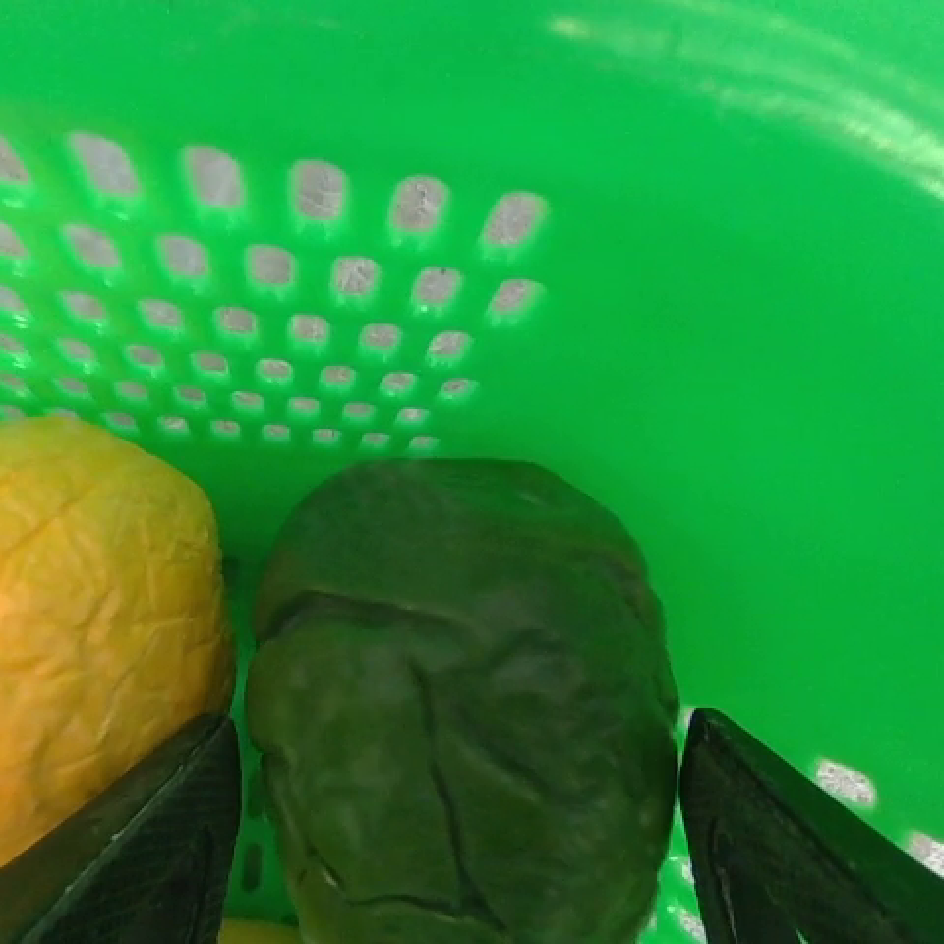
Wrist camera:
Query: Is the green basket at pixel (718, 260) closer to the image's left edge than to its right edge?
Result: no
Query: Which direction in the picture, right or left, would the yellow fruit at pixel (14, 585) travel if it were pushed directly away from the gripper?
Result: left
Query: Would turning the camera right reduce the error in centring the yellow fruit at pixel (14, 585)?
Result: no
Query: If you stood in front of the camera facing into its lens, which hand would be on the side of the green basket at pixel (718, 260): left or right?
Result: left
